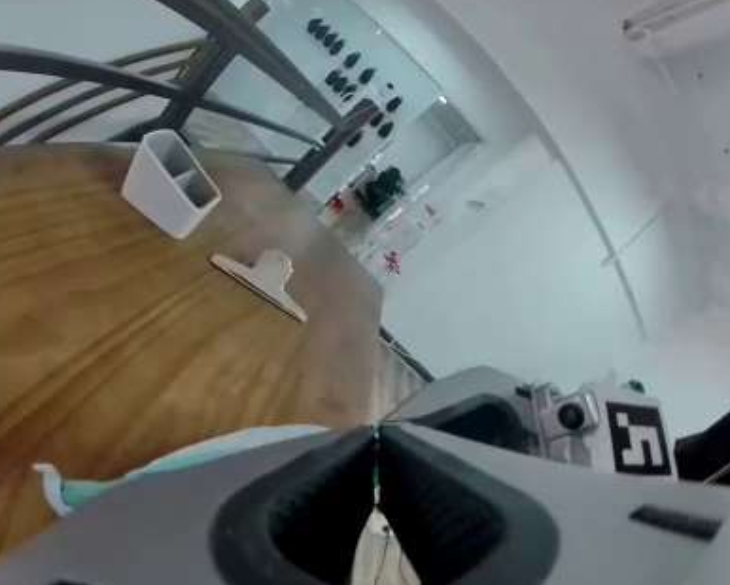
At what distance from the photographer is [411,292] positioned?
7.879 ft

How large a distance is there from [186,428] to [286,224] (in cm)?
54.5

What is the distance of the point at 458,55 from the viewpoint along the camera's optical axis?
9.528ft

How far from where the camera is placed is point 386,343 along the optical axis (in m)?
2.61

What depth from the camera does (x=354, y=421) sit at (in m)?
0.41

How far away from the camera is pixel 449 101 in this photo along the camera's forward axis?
3283 mm

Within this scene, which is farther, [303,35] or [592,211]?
[303,35]

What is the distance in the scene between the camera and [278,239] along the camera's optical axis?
598 mm

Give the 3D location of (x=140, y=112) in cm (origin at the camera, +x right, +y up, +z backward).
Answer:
(-186.3, 147.4, -175.9)

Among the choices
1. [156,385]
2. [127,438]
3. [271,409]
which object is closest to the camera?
[127,438]

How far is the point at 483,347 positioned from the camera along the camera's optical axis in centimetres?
251.9

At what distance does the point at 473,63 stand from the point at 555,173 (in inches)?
88.03

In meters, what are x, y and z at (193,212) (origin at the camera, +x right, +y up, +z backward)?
(-0.225, 0.104, -0.336)

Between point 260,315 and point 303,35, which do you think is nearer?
point 260,315

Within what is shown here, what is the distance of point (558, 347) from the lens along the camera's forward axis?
2444mm

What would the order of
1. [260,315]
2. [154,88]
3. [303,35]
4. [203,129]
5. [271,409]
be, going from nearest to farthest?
[271,409] < [260,315] < [154,88] < [203,129] < [303,35]

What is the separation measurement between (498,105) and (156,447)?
14.400 feet

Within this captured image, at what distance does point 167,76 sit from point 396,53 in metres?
2.90

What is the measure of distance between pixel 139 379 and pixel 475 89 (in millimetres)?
4318

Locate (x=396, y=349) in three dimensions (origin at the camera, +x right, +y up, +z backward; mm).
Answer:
(290, -531, -2611)

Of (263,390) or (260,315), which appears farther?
(260,315)

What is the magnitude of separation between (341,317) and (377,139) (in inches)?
147.52

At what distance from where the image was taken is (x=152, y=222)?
33.4 cm
